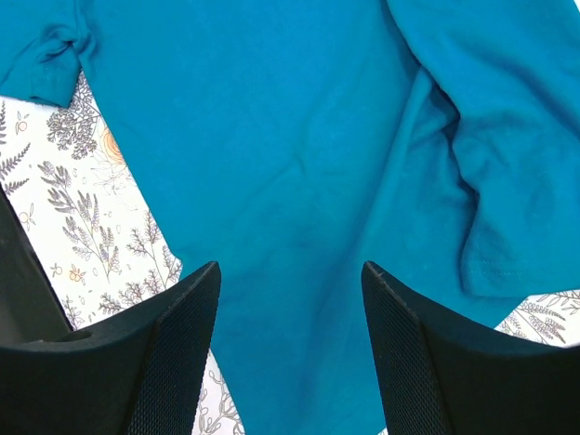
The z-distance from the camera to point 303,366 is 24 cm.
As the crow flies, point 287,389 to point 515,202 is 19 cm.
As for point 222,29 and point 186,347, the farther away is point 222,29.
